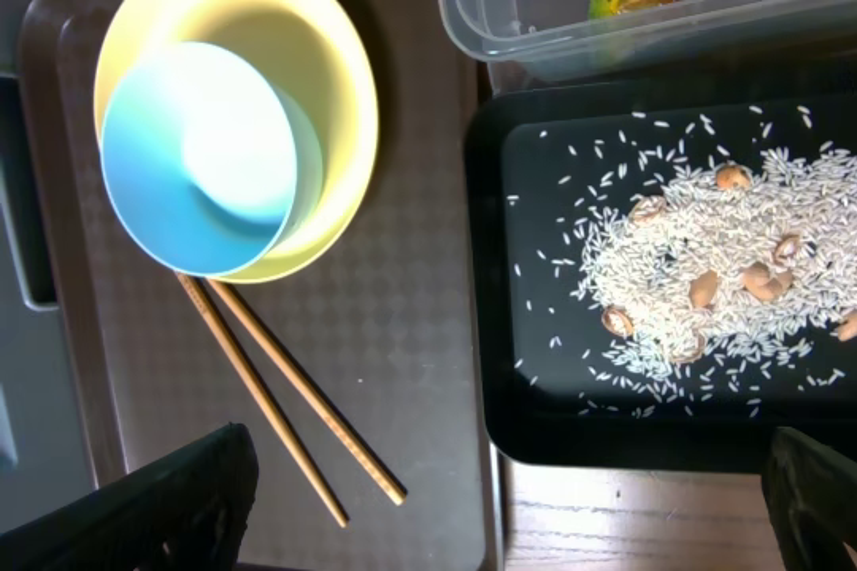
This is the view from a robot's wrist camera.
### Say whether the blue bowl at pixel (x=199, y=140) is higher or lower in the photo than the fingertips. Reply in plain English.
In the photo, the blue bowl at pixel (x=199, y=140) appears higher than the fingertips.

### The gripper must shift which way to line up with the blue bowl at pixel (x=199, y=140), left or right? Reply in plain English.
The answer is left.

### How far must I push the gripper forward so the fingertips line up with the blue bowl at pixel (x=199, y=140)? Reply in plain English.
Roughly 250mm.

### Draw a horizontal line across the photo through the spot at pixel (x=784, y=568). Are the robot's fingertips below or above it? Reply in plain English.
The robot's fingertips appear above the spot at pixel (x=784, y=568) in the photo.

